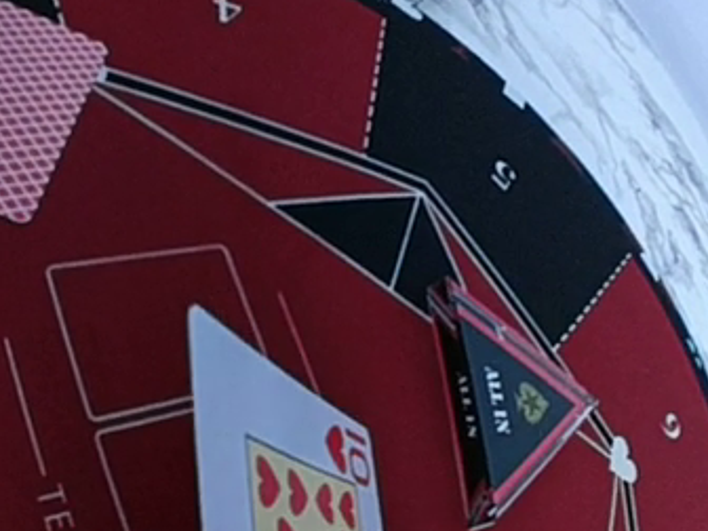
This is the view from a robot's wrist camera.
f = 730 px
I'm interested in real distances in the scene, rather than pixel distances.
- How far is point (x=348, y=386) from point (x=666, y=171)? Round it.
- Around 11 in.
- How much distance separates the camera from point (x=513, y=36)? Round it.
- Around 13 in.
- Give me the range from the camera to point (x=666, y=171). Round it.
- Around 15 in.
